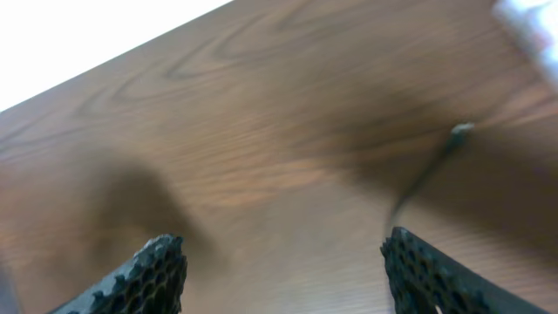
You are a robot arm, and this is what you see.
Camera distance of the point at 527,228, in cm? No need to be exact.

~24 cm

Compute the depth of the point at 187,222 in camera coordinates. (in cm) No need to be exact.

~36 cm

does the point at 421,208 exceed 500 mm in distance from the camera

No

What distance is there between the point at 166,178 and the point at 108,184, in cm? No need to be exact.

~11 cm

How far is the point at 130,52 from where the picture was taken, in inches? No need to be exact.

~21 in

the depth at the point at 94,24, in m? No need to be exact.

~0.46 m

